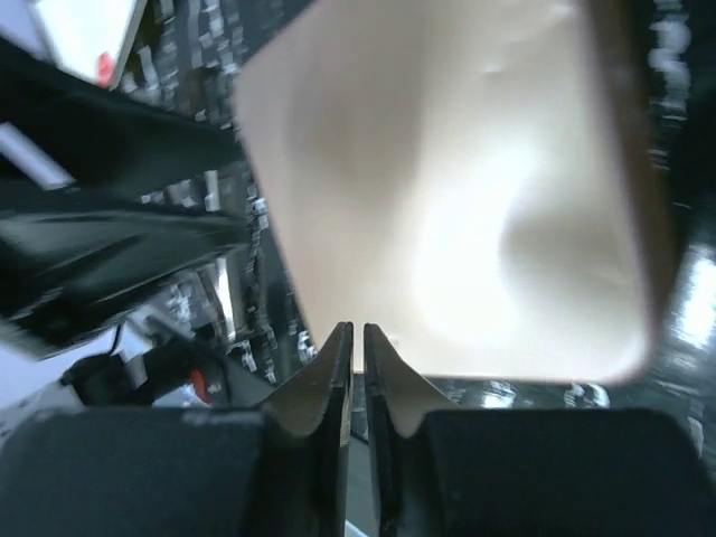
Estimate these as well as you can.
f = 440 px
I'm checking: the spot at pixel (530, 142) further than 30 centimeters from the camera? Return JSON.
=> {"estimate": false}
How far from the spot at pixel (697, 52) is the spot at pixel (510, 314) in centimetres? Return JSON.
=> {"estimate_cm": 12.1}
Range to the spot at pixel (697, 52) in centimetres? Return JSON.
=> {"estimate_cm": 16.4}
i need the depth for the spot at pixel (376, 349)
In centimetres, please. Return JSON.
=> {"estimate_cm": 10.9}
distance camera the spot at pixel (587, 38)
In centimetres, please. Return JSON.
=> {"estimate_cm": 13.2}
